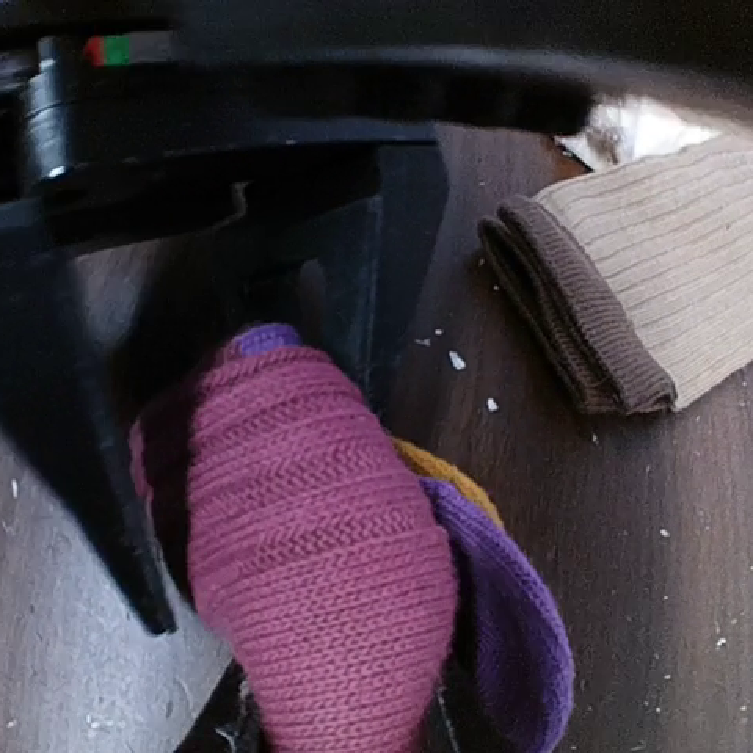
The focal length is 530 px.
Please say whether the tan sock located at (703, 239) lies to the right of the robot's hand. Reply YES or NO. YES
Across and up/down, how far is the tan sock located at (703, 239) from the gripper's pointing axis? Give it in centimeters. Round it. It's 13 cm right and 7 cm up.
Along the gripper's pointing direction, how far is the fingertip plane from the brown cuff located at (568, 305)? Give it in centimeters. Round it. Roughly 6 cm.
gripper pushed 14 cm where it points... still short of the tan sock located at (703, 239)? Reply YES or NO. NO
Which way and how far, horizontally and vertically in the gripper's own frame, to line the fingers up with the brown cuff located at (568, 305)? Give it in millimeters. You'd move 60 mm right and 51 mm up.
